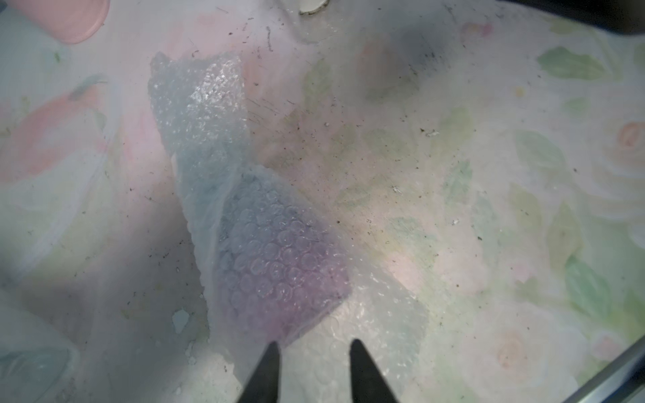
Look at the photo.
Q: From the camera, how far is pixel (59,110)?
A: Somewhere near 10.4 inches.
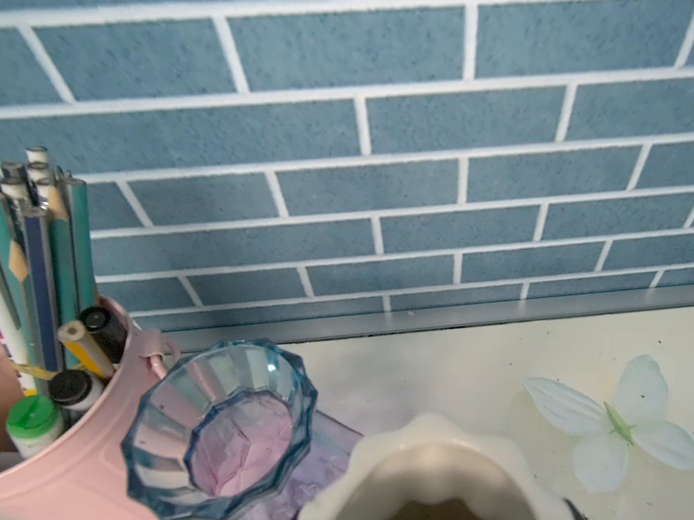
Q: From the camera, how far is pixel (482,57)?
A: Somewhere near 9.0 inches.
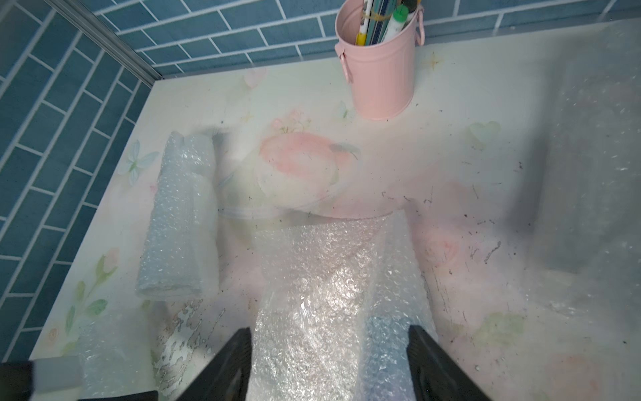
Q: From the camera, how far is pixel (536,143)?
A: Somewhere near 10.8 inches.
